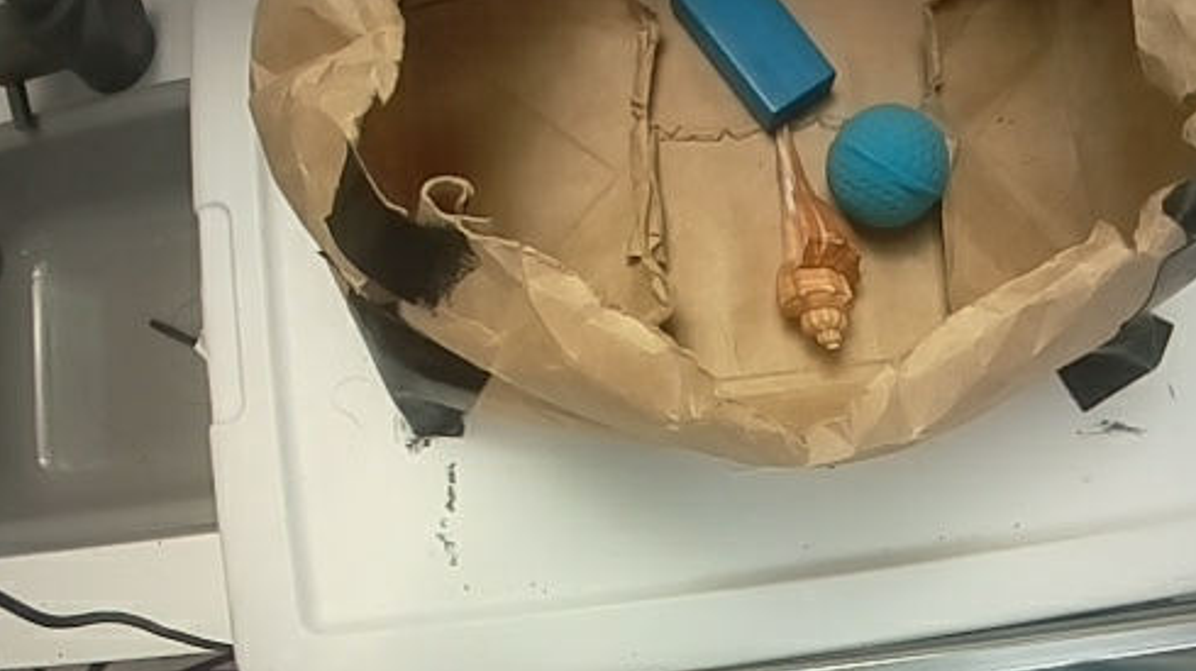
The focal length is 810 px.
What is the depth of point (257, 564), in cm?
28.6
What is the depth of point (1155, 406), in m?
0.281
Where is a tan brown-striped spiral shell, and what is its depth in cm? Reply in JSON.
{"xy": [814, 274], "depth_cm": 26.3}
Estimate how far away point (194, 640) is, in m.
0.290
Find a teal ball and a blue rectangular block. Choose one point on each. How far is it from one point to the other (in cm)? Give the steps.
Teal ball: at (889, 167), depth ≈ 25.5 cm
Blue rectangular block: at (752, 35), depth ≈ 28.1 cm
Offset across the image ≈ 7.0 cm
Depth offset = 28.1 − 25.5 = 2.6 cm
Distance = √(offset across the image² + depth offset²) = √(7.0² + 2.6²) = 7.5 cm
